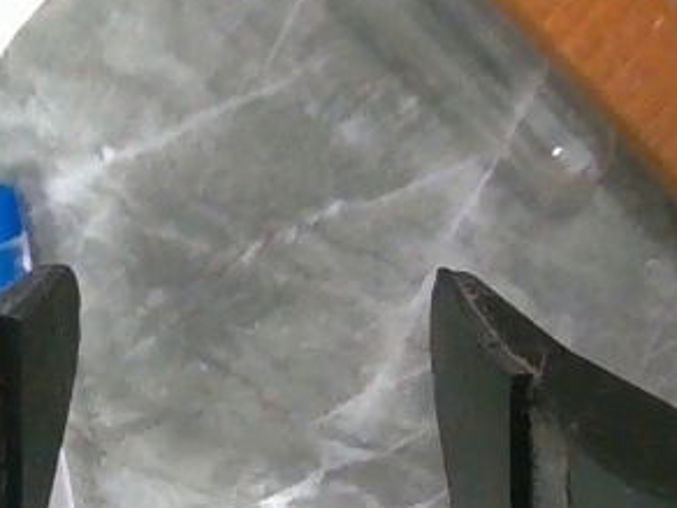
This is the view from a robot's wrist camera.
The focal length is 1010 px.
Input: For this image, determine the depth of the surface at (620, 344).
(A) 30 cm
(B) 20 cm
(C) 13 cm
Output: B
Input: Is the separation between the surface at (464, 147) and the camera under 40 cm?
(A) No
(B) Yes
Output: B
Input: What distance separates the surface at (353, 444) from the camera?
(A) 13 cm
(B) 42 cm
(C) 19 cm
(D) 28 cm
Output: C
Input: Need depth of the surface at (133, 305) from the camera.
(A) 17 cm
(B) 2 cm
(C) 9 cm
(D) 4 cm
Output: A
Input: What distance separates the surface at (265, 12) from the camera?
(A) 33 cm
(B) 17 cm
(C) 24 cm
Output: B
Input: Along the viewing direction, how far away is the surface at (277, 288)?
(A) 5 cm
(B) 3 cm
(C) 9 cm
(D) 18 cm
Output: D
